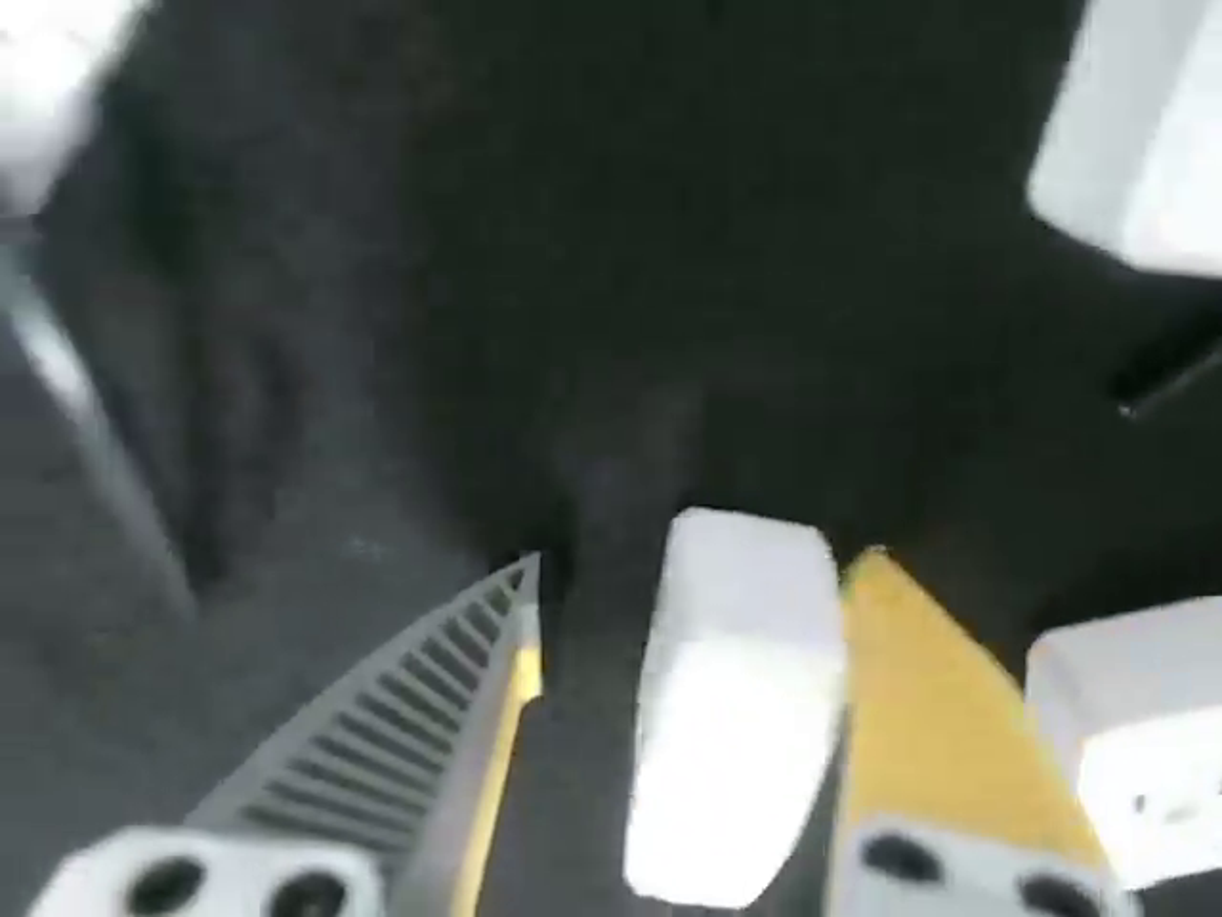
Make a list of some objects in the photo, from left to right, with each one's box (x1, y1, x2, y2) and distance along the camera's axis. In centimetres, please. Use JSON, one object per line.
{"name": "thin metal rod", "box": [0, 246, 199, 621], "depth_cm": 9.2}
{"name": "white block", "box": [29, 827, 384, 917], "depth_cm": 6.9}
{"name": "white block", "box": [624, 510, 846, 907], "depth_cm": 9.7}
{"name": "white block", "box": [1027, 598, 1222, 888], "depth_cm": 11.4}
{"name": "white block", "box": [1027, 0, 1222, 275], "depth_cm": 7.7}
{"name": "thin metal rod", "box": [1113, 315, 1222, 422], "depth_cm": 10.5}

